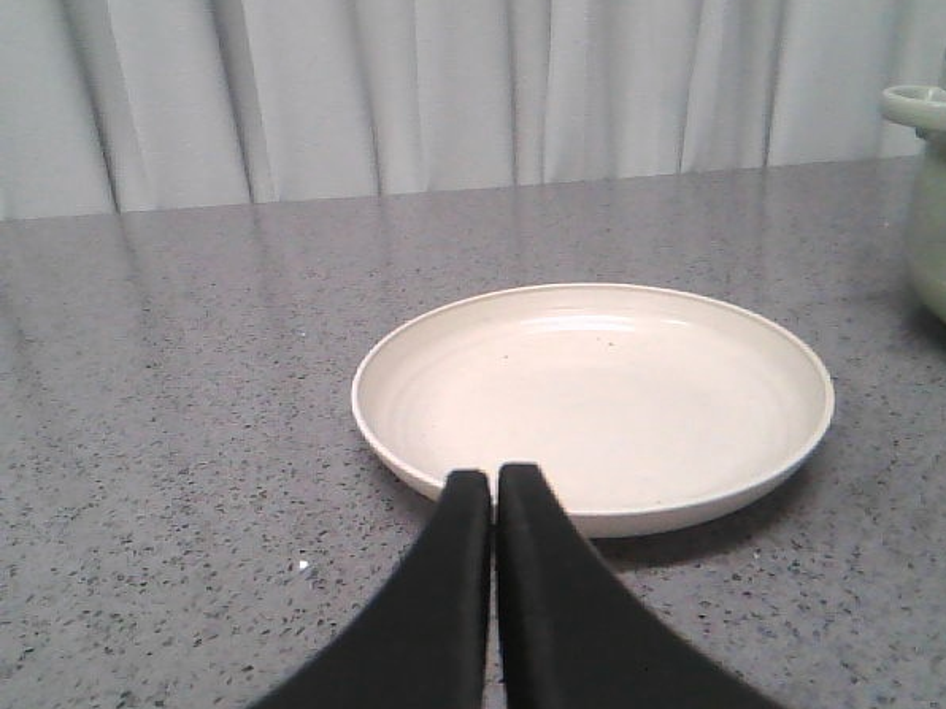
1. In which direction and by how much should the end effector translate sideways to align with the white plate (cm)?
Measured left/right from the fingertips, the white plate sits 8.1 centimeters right.
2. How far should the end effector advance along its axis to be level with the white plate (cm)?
Along the tool axis, the white plate sits beyond the tool tip by 20.5 centimeters.
